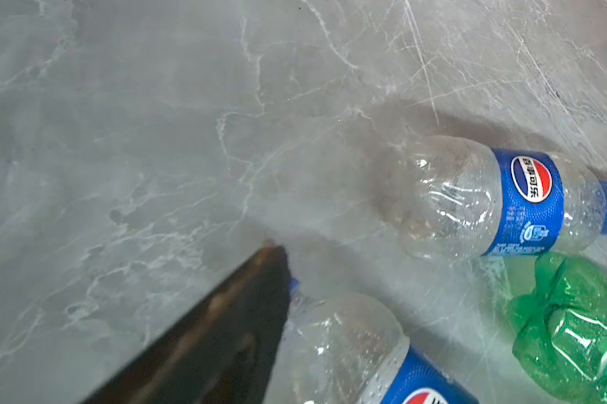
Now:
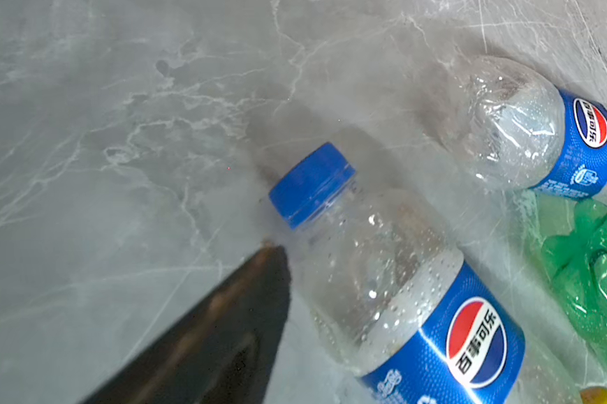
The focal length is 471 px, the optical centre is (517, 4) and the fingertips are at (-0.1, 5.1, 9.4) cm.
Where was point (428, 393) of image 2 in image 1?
out of view
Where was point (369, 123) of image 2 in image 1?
[323, 223]
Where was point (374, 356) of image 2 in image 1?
out of view
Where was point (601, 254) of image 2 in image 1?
[554, 310]
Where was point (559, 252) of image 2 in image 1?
[522, 312]
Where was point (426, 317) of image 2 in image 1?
out of view
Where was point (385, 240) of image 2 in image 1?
[326, 349]
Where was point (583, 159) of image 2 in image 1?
[527, 216]
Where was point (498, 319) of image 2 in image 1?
out of view
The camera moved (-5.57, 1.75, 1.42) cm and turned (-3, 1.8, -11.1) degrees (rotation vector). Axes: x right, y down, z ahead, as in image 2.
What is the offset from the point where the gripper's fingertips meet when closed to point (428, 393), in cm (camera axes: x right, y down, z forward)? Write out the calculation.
Same point in image 1: out of view, so can't triangulate
Estimated depth ≈ 16.8 cm
Right of the camera ≈ -3.2 cm
Down from the camera ≈ 13.0 cm
From the fingertips = (right, down, depth) - fingertips = (-3.2, 13.0, 16.8) - (-0.1, 5.1, 9.4) = (-3.1, 7.9, 7.4) cm
If I closed now, would that point be between the fingertips? no
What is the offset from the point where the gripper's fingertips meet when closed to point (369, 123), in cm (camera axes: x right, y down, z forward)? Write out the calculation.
Same point in image 1: (323, 223)
Lens distortion: small
Corrected for the turn = (323, 223) rotated by (3, -1.8, 11.1) degrees = (274, 155)
Shift in x = 274 - 369 = -95 px
Pixels from centre = 274 - 517 = -243 px
Depth = (focal length · move right - pixels from centre · move ahead) / shift = (471 · (-5.57) - (-243) · 1.42) / (-95) = (-2623.47 - (-345.06)) / (-95) = -2278.41 / (-95) = 24.0 cm
Right of the camera ≈ -7.5 cm
Down from the camera ≈ 5.7 cm
From the fingertips = (right, down, depth) - fingertips = (-7.5, 5.7, 24.0) - (-0.1, 5.1, 9.4) = (-7.4, 0.6, 14.6) cm
If I closed now, would that point be between the fingertips? no
